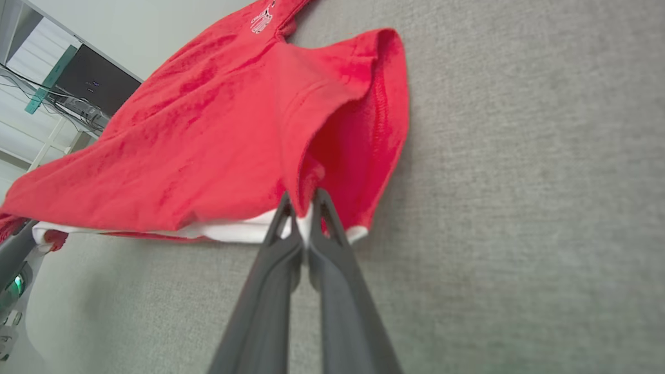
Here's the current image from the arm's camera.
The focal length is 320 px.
Operator: What depth does the camera see the point at 390,141 at? Answer in cm. Return JSON.
Robot: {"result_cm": 14.4}
Operator: depth of the point at 60,230
Answer in cm. Return JSON.
Robot: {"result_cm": 20.9}
Operator: how far away is the point at 194,194 from the camera in this shot
Answer in cm. Return JSON.
Robot: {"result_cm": 17.8}
Operator: For this image, determine the depth of the point at 218,316. Answer in cm. Return JSON.
Robot: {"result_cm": 16.9}
Operator: Distance of the point at 470,307 from the lens? Answer in cm. Return JSON.
Robot: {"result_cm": 10.6}
